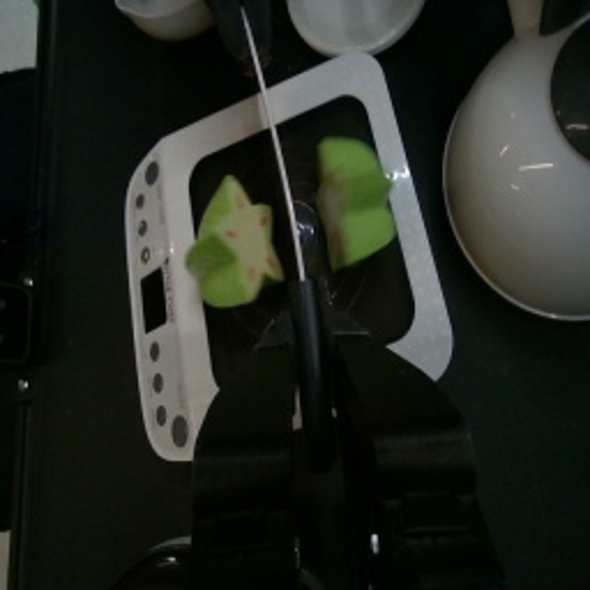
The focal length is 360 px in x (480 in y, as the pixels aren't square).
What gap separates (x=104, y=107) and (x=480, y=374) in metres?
0.321

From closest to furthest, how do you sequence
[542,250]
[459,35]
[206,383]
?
[542,250] → [206,383] → [459,35]

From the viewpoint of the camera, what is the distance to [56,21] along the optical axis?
0.332 meters

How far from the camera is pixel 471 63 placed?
24.1cm

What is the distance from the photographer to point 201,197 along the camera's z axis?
23.3cm

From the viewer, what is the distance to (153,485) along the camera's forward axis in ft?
0.763

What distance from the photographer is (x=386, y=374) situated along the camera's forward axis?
0.095 m

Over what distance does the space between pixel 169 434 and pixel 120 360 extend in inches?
2.88

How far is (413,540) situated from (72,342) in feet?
0.894

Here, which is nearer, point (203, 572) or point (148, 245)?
point (203, 572)

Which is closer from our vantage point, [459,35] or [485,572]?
[485,572]

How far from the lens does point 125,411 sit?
0.246 metres

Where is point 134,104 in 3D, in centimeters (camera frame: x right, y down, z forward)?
(-13.3, -11.6, 29.4)

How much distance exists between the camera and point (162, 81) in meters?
0.293

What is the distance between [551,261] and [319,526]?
0.161 metres

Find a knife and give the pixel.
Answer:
(282, 169)

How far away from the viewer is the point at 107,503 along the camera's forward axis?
237mm

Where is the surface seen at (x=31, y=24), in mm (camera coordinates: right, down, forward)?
(-252, -191, 340)
